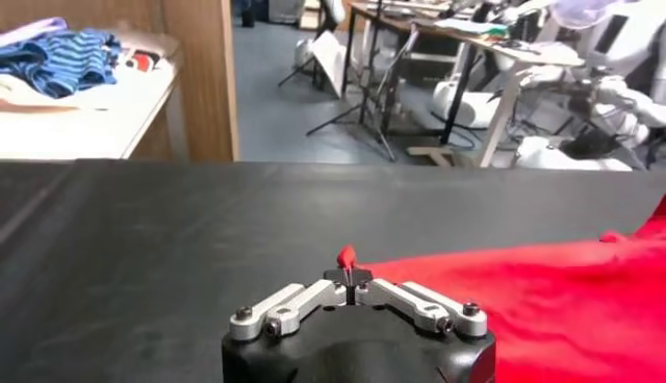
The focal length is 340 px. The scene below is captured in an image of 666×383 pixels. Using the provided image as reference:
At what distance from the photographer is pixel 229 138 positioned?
878 millimetres

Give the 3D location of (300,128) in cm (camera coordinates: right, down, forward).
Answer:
(-22.6, -47.3, 238.4)

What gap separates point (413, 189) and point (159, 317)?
322 millimetres

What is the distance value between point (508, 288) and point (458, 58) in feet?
12.099

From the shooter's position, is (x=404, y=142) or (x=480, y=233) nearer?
(x=480, y=233)

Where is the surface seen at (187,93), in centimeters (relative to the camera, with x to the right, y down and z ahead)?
(-39.6, -28.3, 93.4)

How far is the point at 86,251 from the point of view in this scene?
12.05 inches

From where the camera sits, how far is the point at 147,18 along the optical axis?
1.020 meters

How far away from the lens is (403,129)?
255.4 centimetres

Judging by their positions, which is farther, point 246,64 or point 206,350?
point 246,64

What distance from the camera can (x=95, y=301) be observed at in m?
0.266

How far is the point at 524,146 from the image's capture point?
6.688 ft

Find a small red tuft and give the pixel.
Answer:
(346, 257)

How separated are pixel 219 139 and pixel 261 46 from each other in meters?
3.722

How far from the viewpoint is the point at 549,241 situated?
0.396m

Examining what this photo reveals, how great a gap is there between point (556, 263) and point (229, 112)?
744mm

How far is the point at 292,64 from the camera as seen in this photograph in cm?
369.6

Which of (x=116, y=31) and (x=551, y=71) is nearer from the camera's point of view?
(x=116, y=31)
